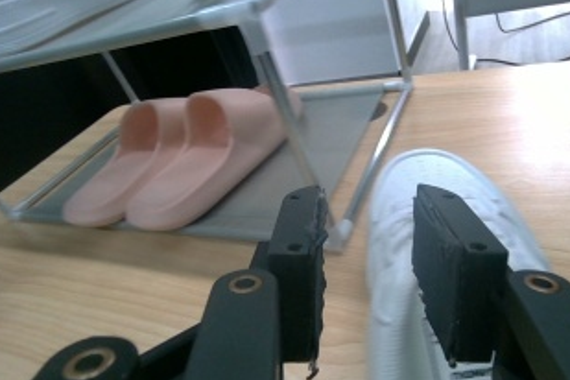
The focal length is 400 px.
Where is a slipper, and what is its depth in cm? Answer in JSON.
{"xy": [152, 133], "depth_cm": 49.4}
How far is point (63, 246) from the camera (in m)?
0.440
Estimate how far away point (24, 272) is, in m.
0.425
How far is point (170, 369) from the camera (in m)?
0.063
